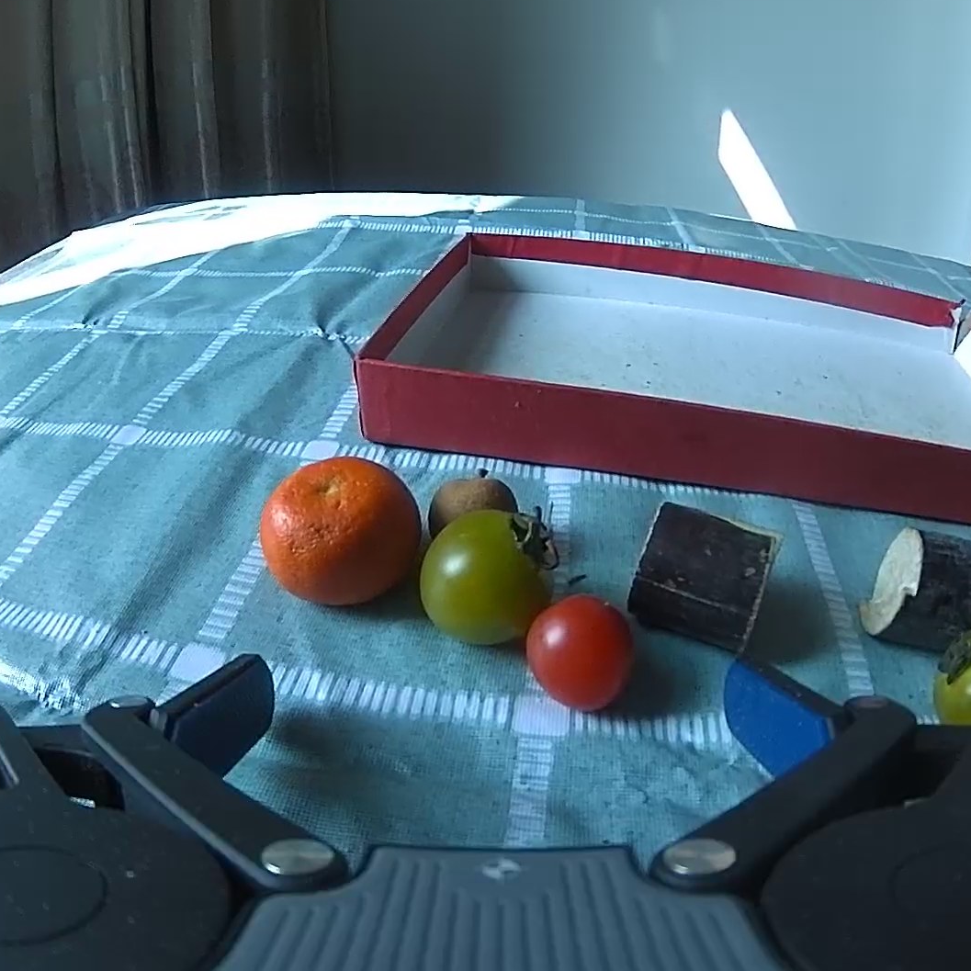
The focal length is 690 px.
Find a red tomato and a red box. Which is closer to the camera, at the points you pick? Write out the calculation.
Red tomato: at (580, 650), depth ≈ 15.1 cm
Red box: at (704, 436), depth ≈ 22.2 cm
Depths: 15.1 < 22.2
Closer to the camera: red tomato
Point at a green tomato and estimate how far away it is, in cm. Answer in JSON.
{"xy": [485, 577], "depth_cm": 16.0}
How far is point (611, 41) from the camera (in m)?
0.949
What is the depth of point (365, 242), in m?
0.475
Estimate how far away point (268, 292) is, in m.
0.390
